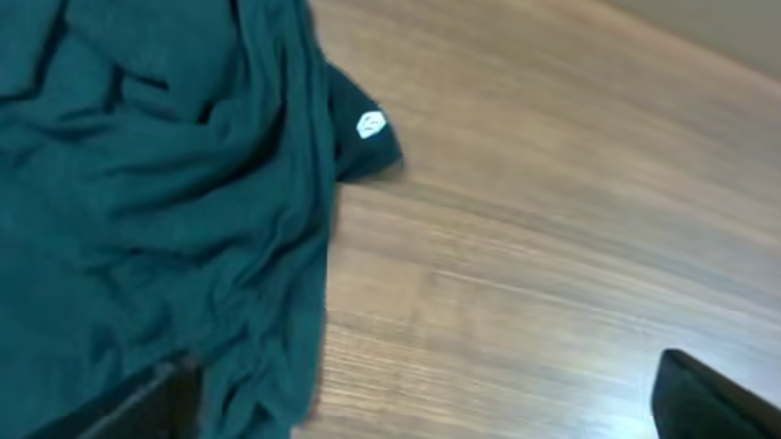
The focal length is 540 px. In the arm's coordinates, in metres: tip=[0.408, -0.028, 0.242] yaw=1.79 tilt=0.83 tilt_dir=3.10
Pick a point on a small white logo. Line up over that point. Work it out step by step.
Small white logo: at (375, 124)
Spot straight below the gripper: (318, 375)
Gap right in the picture ≈ 0.025 m
Gap up in the picture ≈ 0.162 m
Picture right, in the arm's axes = (cos(yaw), sin(yaw)) = (cos(1.79), sin(1.79)) = (-0.217, 0.976)
Picture up, in the arm's axes = (-sin(yaw), cos(yaw)) = (-0.976, -0.217)
Move = gap right × picture right + gap up × picture up = 0.025 × (-0.217, 0.976) + 0.162 × (-0.976, -0.217) = (-0.164, -0.011) m
New position = tip + move = (0.408, -0.028) + (-0.164, -0.011) = (0.244, -0.039) m
Length of the move = √((-0.164)² + (-0.011)²) = 0.164 m
Lined up before moving (within 0.02 m)? 0.164 ≥ 0.02, so no
